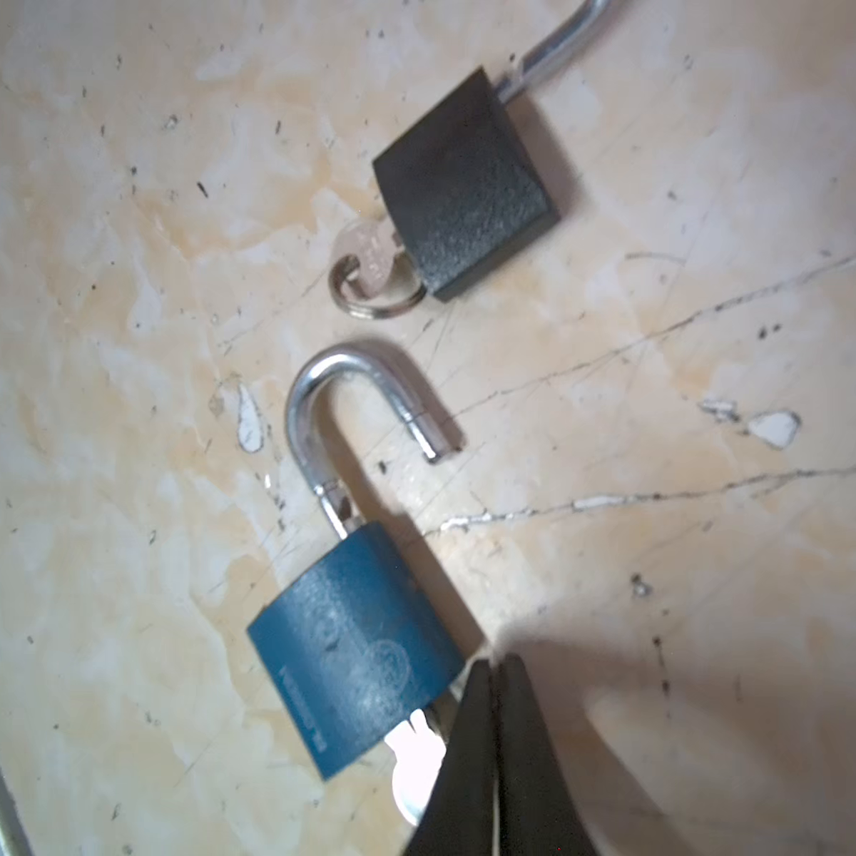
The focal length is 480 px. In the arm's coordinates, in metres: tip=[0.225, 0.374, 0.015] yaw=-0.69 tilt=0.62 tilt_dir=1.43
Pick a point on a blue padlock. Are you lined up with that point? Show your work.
Blue padlock: pixel (354, 646)
Going straight down, the gripper lands at: (494, 679)
Offset right in the picture ≈ -0.024 m
Offset up in the picture ≈ 0.007 m
Picture right, in the arm's axes = (cos(yaw), sin(yaw)) = (cos(-0.69), sin(-0.69)) = (0.771, -0.637)
Picture up, in the arm's axes = (-sin(yaw), cos(yaw)) = (0.637, 0.771)
Move = offset right * picture right + offset up * picture up = -0.024 * (0.771, -0.637) + 0.007 * (0.637, 0.771) = (-0.014, 0.021) m
Goal = tip + move = (0.225, 0.374) + (-0.014, 0.021) = (0.211, 0.395) m
Distance to move = sqrt((-0.014)^2 + 0.021^2) = 0.025 m
Lined up (within 0.02 m)? 0.025 >= 0.02, so no
